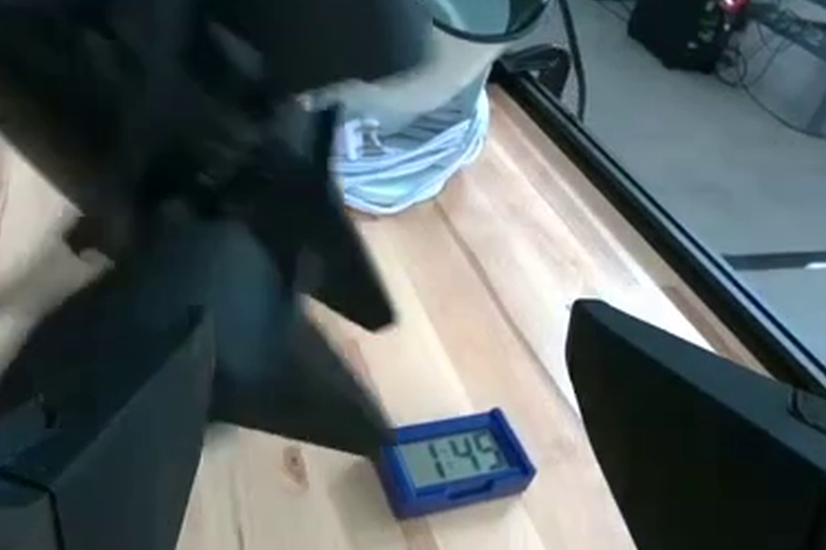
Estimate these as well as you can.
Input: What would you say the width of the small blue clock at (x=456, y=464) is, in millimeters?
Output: 35 mm.
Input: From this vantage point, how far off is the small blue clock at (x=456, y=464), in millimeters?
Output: 303 mm.
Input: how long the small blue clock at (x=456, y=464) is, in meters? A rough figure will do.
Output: 0.06 m.
